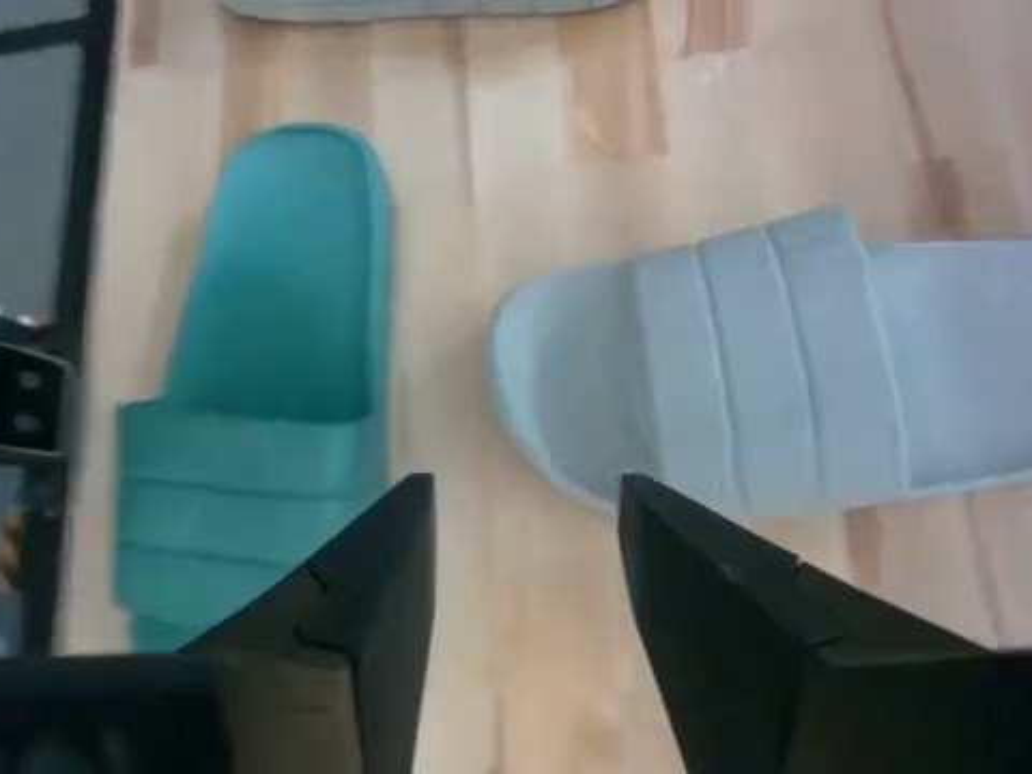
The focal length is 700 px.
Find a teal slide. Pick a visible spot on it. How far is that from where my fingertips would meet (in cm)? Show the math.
Where the fingertips would meet: at (546, 500), depth ≈ 10.9 cm
Teal slide: at (254, 465), depth ≈ 23.0 cm
Ahead = object depth - fingertip depth = 23.0 - 10.9 = 12.1 cm
Right of the fingertips ≈ -8.4 cm
Down from the fingertips ≈ 0.9 cm
Straight-line distance = √(ahead² + right² + down²) = √(12.1² + (-8.4)² + 0.9²) = 14.8 cm
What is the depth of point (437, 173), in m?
0.320
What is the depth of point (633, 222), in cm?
29.9
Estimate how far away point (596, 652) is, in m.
0.260
